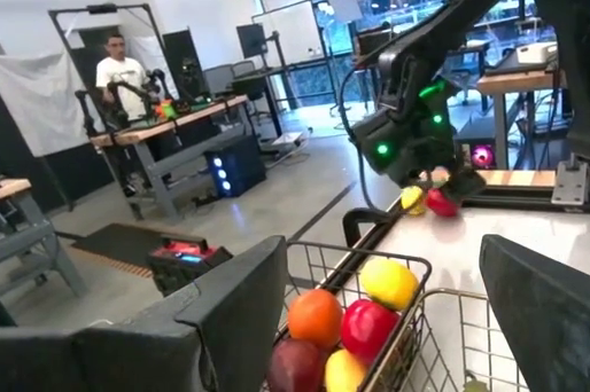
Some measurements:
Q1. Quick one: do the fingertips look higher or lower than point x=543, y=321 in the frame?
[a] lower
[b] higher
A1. [b] higher

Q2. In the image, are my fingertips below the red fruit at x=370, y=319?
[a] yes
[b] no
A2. [b] no

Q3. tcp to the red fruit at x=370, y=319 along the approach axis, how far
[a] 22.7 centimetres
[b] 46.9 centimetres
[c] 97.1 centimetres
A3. [a] 22.7 centimetres

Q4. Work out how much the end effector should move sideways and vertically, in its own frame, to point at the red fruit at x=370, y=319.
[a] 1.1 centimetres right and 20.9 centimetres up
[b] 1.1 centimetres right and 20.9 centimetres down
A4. [b] 1.1 centimetres right and 20.9 centimetres down

